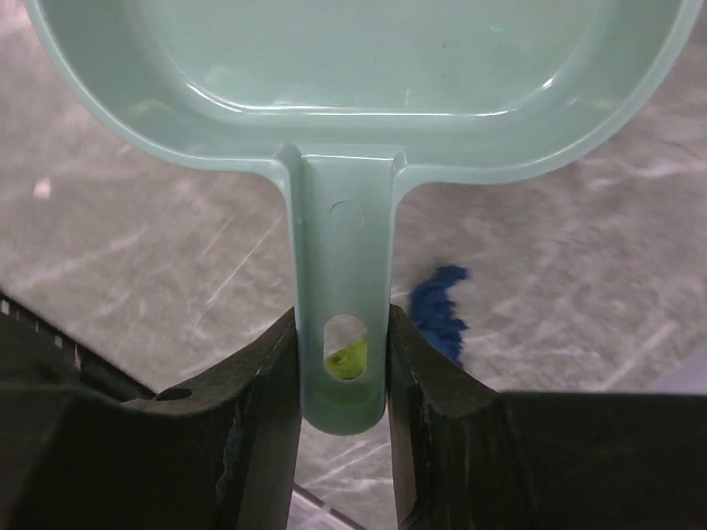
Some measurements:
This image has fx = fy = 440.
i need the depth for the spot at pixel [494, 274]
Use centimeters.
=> It's 30.6 centimeters away.
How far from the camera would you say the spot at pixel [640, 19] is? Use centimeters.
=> 9.2 centimeters, roughly.
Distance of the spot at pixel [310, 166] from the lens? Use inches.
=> It's roughly 4.0 inches from the lens.
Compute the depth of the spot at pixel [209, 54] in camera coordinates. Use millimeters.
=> Roughly 113 millimeters from the viewpoint.
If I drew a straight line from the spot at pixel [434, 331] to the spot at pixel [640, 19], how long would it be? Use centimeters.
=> That's roughly 22.7 centimeters.
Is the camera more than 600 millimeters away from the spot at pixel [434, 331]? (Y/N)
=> N
